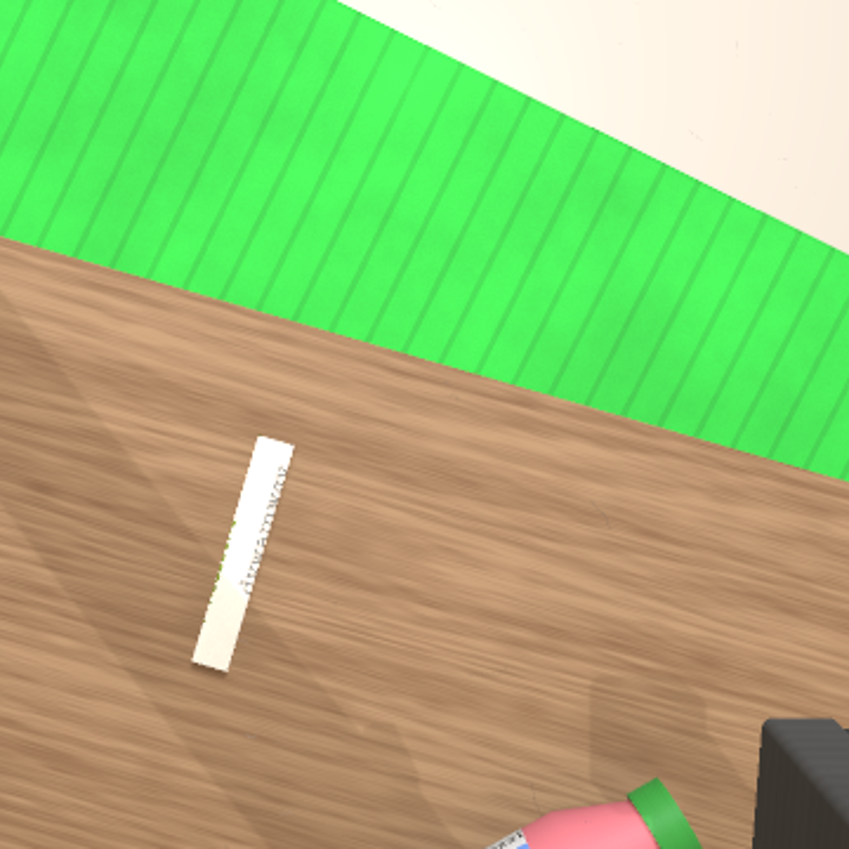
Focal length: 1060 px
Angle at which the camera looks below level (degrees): 84
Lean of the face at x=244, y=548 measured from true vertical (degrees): 90
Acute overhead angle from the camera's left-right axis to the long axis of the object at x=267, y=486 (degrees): 73
